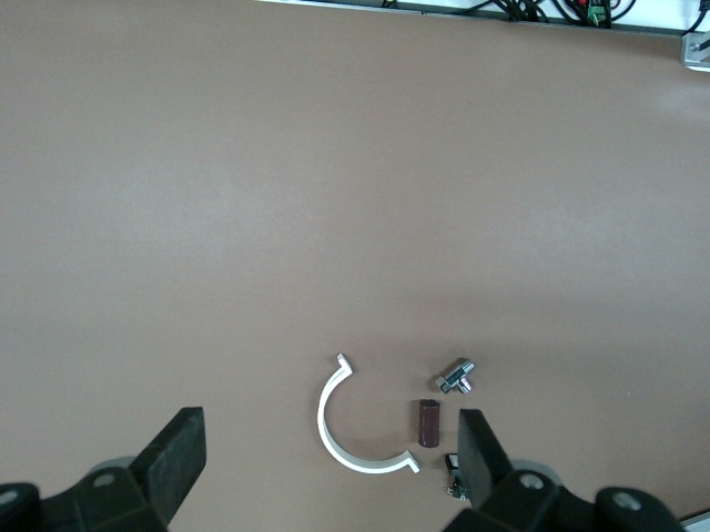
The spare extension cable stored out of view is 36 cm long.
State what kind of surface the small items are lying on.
A plain beige-brown flat surface
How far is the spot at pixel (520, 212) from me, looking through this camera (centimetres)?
I'd estimate 61.8 centimeters.
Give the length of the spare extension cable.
The spare extension cable is 36 cm long.
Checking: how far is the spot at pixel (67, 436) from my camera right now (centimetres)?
Its depth is about 61.2 centimeters.
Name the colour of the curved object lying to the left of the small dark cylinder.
White
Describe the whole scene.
A few small items lie near the lower middle of a plain surface, including a white C-shaped piece, a dark reddish-brown cylinder and a shiny metal fitting. Two black gripper fingers reach in from the bottom corners. Black cables and some electronics are partly visible along the top right edge.
